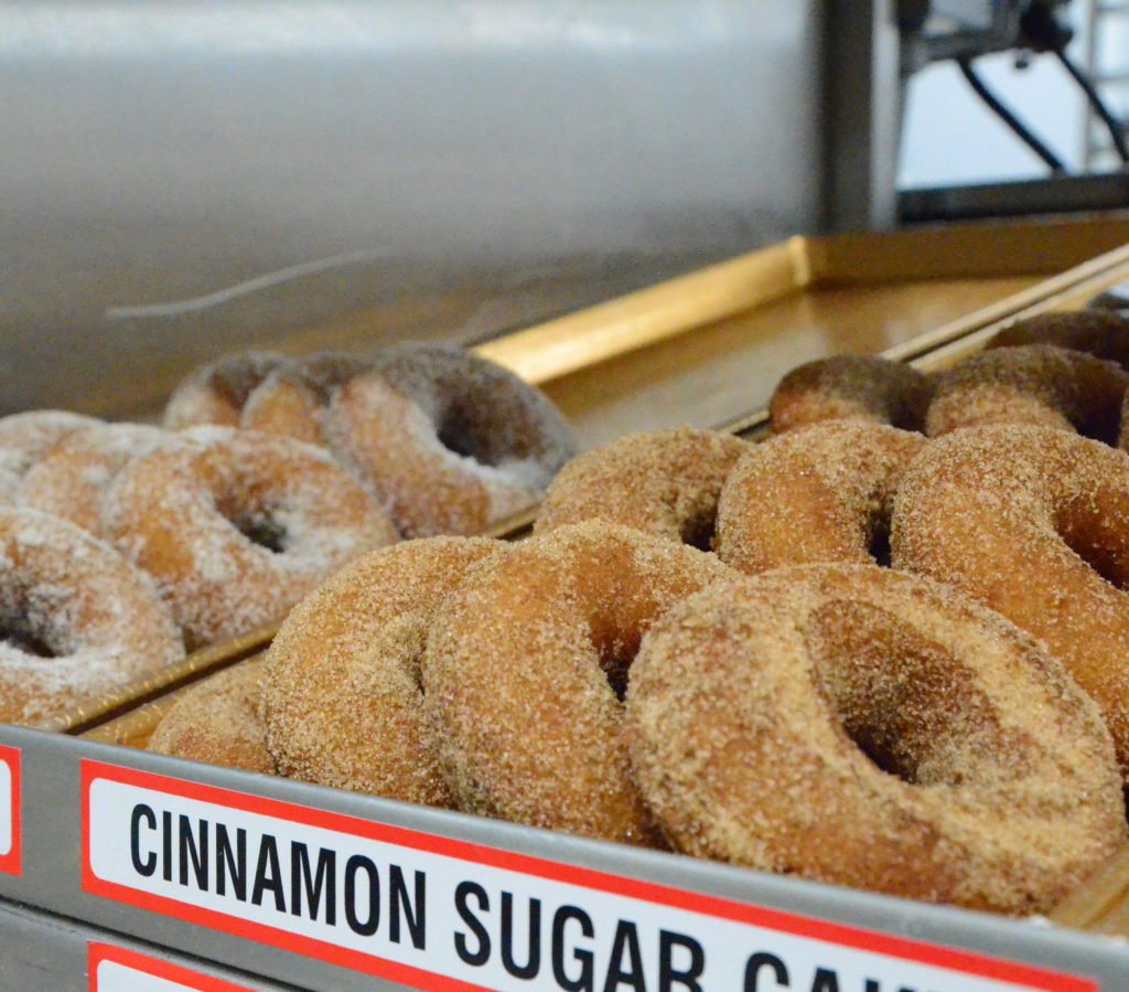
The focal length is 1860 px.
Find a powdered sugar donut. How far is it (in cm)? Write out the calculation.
Pixel: (238, 524)
Edges: (107, 524), (391, 524)
Size in pixels = 391 - 107 = 284 px
Actual size ~ 8.7 cm
Depth = focal length * actual size / size in pixels = 1860 * 8.7 / 284 = 57.0 cm
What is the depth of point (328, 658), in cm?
38.4
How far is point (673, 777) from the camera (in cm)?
32.8
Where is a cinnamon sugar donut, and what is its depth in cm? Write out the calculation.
Pixel: (554, 674)
Edges: (504, 817), (603, 523)
Size in pixels = sqrt((603 - 504)**2 + (817 - 523)**2) = 310 px
Actual size ~ 5.9 cm
Depth = focal length * actual size / size in pixels = 1860 * 5.9 / 310 = 35.4 cm
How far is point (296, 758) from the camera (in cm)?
37.4
